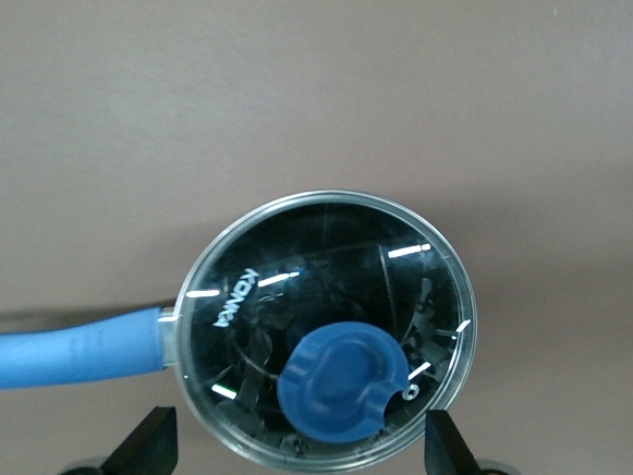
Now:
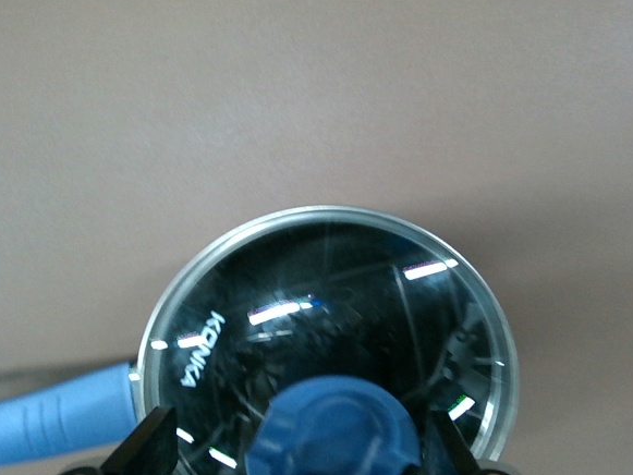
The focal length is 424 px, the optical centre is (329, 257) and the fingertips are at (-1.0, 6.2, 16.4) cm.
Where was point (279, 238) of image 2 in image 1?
[305, 212]
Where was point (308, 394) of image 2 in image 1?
[328, 334]
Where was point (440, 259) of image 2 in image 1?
[428, 241]
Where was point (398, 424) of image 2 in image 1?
[395, 359]
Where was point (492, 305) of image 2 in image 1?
[465, 281]
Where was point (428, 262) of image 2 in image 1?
[415, 243]
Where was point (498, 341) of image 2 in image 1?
[465, 310]
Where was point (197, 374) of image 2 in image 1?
[230, 316]
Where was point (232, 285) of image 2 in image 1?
[264, 247]
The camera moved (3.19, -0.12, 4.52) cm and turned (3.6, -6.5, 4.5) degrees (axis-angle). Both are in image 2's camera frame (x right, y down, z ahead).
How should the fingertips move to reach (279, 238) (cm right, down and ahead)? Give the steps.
Same point in image 1: (305, 212)
Lens distortion: small
With the camera's turn undone = (305, 212) rotated by (-3.6, 6.5, -4.5) degrees = (351, 239)
Shift in x = 351 − 279 = 72 px
Pixels from centre = 351 − 329 = 22 px
Depth = (focal length × move right − pixels from centre × move ahead) / shift = (424 × 3.19 − 22 × 4.52) / 72 = (1352.56 − 99.44) / 72 = 1253.12 / 72 = 17.4 cm
Right of the camera = (x − centre x) × depth / focal length = (279 − 329) × 17.4 / 424 = -2.1 cm
Down from the camera = (y − centre y) × depth / focal length = (238 − 257) × 17.4 / 424 = -0.8 cm
From the fingertips = (right, down, depth) − fingertips = (-2.1, -0.8, 17.4) − (-1.0, 6.2, 16.4) = (-1.1, -7.0, 1.0) cm
Between the fingers? no
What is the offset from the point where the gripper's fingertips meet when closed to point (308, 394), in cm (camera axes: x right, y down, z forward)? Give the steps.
Same point in image 1: (328, 334)
Lens distortion: small
With the camera's turn undone = (328, 334) rotated by (-3.6, 6.5, -4.5) degrees = (384, 360)
Shift in x = 384 − 308 = 76 px
Pixels from centre = 384 − 329 = 55 px
Depth = (focal length × move right − pixels from centre × move ahead) / shift = (424 × 3.19 − 55 × 4.52) / 76 = (1352.56 − 248.6) / 76 = 1103.96 / 76 = 14.5 cm
Right of the camera = (x − centre x) × depth / focal length = (308 − 329) × 14.5 / 424 = -0.7 cm
Down from the camera = (y − centre y) × depth / focal length = (394 − 257) × 14.5 / 424 = 4.7 cm
From the fingertips = (right, down, depth) − fingertips = (-0.7, 4.7, 14.5) − (-1.0, 6.2, 16.4) = (0.3, -1.5, -1.9) cm
Between the fingers? maybe
